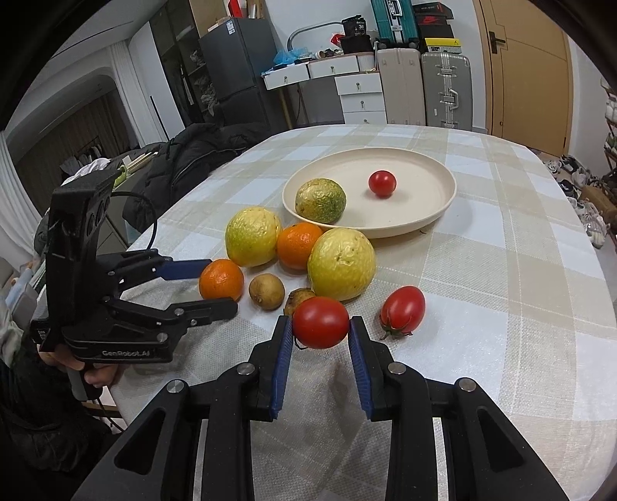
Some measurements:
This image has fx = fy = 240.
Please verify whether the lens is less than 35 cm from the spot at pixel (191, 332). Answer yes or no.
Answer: Yes.
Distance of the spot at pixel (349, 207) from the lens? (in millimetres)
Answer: 246 mm.
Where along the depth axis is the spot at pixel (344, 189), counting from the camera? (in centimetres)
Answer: 27.5 cm.
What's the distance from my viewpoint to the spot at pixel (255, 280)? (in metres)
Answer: 0.166 m.
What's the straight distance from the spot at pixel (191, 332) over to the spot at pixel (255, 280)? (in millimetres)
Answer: 77 mm.
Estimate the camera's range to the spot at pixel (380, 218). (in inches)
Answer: 8.8 in.
